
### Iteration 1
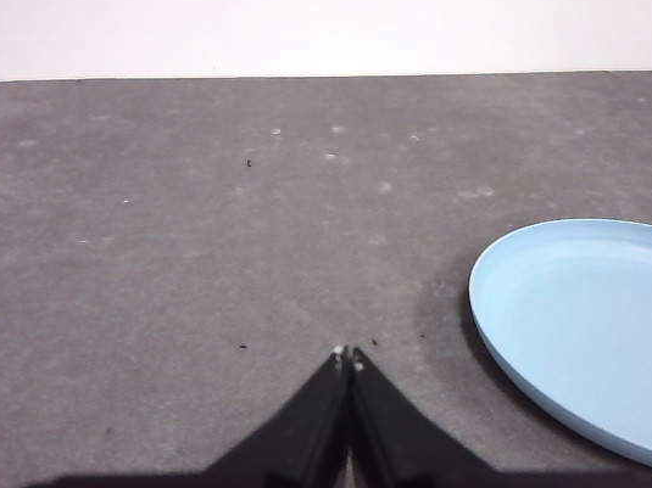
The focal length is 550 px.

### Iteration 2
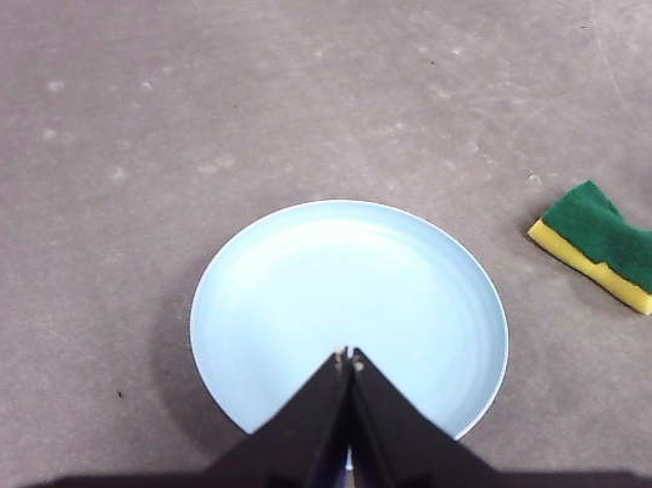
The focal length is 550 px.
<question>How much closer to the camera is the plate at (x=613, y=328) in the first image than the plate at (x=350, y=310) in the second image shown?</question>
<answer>7.0 cm</answer>
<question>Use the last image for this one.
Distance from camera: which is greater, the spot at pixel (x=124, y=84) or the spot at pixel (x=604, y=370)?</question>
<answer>The spot at pixel (x=124, y=84)</answer>
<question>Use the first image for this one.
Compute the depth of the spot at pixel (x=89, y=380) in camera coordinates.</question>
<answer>28.6 cm</answer>
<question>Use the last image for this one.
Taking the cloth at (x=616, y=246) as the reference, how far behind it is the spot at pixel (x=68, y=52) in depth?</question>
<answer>17.2 cm</answer>
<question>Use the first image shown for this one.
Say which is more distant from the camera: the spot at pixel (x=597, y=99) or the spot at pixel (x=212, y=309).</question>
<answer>The spot at pixel (x=597, y=99)</answer>
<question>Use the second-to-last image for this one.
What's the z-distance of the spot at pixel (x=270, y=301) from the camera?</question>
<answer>34.1 cm</answer>
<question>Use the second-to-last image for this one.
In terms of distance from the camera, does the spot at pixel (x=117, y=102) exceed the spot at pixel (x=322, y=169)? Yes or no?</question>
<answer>Yes</answer>
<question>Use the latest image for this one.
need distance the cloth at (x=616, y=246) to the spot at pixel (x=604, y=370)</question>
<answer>9.7 cm</answer>
